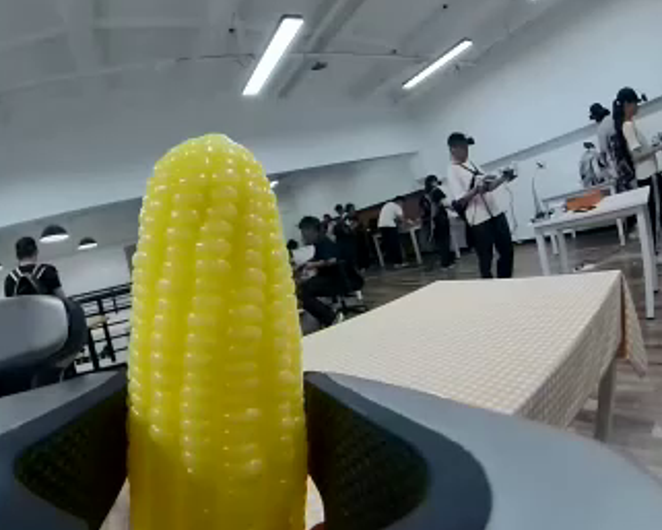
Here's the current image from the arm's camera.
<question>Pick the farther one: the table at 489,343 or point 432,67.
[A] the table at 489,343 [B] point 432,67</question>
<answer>B</answer>
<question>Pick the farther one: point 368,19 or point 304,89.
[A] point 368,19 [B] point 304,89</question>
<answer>B</answer>
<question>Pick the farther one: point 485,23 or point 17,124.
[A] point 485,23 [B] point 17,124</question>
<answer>A</answer>
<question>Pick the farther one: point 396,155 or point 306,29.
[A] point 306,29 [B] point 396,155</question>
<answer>B</answer>
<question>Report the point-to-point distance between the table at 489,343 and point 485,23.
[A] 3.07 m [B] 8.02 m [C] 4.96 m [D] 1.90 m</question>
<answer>C</answer>
